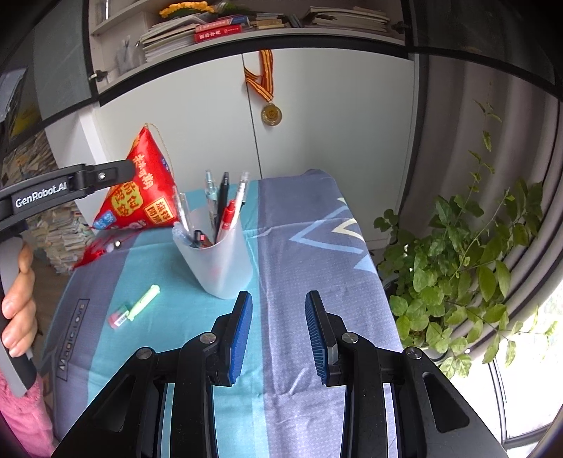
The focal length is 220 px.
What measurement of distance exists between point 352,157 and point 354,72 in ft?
0.936

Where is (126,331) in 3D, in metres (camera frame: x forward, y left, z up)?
(0.227, 0.212, -0.126)

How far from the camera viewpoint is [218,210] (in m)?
0.234

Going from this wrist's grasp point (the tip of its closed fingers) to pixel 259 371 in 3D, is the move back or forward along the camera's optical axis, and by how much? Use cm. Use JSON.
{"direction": "forward", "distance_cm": 6.3}

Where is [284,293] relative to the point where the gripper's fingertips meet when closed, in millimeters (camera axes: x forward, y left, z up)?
(130, -5, -28)

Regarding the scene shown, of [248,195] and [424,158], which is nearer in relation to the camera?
[248,195]

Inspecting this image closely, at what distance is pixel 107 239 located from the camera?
38.2 cm

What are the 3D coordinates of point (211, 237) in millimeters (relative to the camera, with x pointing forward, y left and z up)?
(255, 83, 4)

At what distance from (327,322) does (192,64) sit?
674 mm

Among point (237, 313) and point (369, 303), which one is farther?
point (369, 303)

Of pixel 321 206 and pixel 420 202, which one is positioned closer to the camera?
pixel 321 206

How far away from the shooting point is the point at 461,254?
0.325 meters

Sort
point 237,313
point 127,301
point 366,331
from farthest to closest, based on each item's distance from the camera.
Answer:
point 127,301 > point 366,331 > point 237,313

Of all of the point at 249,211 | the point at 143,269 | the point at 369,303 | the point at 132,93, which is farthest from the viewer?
the point at 132,93

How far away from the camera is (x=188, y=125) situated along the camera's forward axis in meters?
0.539

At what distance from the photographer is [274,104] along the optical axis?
1.703ft

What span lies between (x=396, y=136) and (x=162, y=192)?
0.702 metres

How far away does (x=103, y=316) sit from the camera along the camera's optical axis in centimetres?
24.3

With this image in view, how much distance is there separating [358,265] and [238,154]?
51.4 cm

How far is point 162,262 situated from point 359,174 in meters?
0.655

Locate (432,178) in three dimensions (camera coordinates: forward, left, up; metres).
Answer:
(0.607, -0.541, 0.220)

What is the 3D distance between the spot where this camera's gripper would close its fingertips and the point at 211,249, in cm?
10.0

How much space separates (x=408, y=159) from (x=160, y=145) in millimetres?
850

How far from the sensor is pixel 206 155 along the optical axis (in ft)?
2.008

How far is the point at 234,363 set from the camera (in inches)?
2.71

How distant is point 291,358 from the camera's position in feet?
0.654

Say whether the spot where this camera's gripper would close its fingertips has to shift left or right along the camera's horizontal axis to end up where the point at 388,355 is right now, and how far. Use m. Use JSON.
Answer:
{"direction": "right", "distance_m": 0.042}
